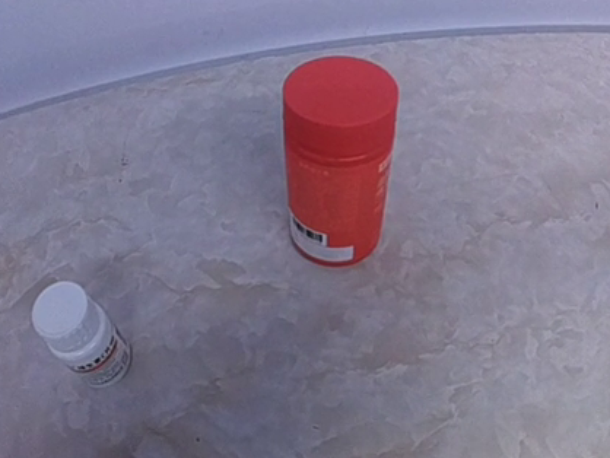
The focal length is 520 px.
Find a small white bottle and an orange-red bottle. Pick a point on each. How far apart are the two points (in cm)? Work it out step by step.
Small white bottle: at (72, 324), depth ≈ 19.9 cm
Orange-red bottle: at (342, 98), depth ≈ 21.6 cm
Offset across the image ≈ 15.2 cm
Depth offset = 21.6 − 19.9 = 1.7 cm
Straight-line distance = √(offset across the image² + depth offset²) = √(15.2² + 1.7²) = 15.3 cm
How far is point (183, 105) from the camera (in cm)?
36.8
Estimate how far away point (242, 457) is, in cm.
22.7
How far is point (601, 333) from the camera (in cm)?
27.5
